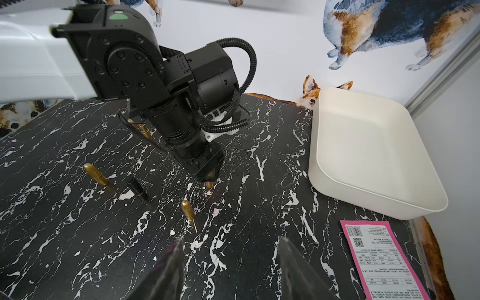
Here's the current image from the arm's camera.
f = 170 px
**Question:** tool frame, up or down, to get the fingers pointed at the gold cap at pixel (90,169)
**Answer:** Down.

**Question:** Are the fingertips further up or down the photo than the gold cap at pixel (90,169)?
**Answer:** Down.

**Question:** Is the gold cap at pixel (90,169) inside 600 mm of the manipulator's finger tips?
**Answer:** Yes.

